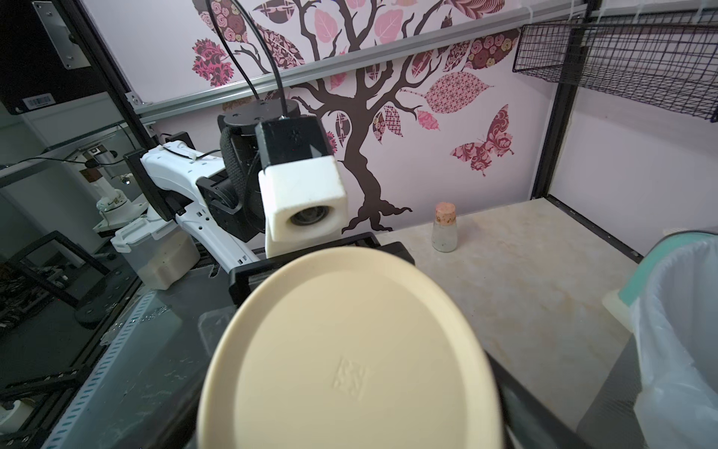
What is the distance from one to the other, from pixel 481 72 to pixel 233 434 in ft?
2.448

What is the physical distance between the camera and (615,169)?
1.861 ft

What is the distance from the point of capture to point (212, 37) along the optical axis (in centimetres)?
51.8

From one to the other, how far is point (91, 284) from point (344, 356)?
1.519m

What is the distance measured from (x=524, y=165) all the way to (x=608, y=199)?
20.8 centimetres

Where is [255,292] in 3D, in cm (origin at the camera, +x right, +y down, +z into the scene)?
(-3.1, 2.3, 8.1)

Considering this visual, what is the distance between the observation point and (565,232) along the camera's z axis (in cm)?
62.9

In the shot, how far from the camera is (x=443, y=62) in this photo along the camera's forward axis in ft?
1.933

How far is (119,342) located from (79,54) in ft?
2.021

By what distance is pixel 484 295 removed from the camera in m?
0.538

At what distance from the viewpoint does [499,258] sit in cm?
60.6

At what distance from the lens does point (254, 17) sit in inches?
20.06

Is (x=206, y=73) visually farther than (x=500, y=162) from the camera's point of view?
No

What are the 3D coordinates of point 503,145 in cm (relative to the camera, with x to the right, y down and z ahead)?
(43.4, -18.6, 70.9)

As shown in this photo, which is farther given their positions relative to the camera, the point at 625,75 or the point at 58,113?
the point at 58,113

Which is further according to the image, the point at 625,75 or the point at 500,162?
the point at 500,162

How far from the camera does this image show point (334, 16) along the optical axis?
52.2 cm

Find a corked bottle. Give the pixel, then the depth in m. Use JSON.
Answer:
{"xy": [444, 229], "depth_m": 0.622}
